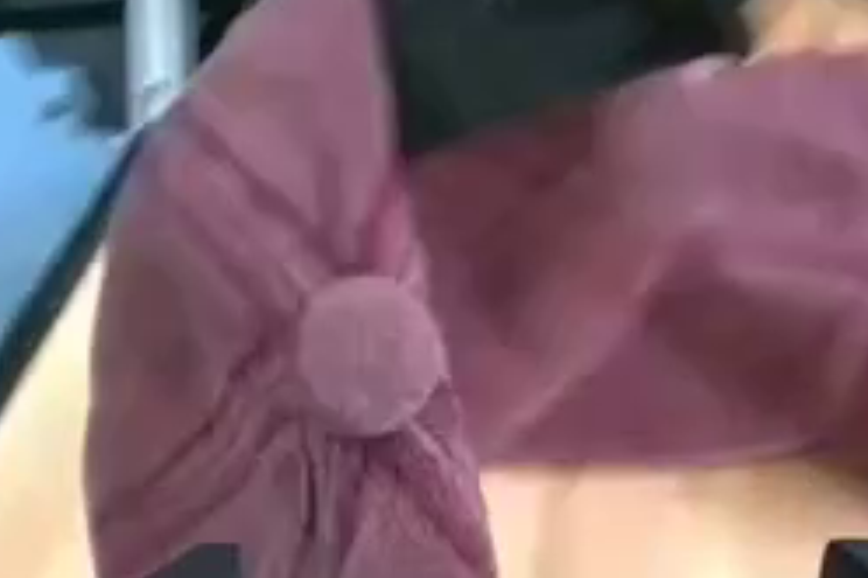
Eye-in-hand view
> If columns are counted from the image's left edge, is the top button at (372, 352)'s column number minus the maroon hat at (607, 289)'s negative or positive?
Negative
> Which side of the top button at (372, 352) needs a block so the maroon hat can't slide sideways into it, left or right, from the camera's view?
Right
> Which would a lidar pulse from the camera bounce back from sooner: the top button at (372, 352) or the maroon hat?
The top button
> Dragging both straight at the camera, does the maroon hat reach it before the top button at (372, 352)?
No
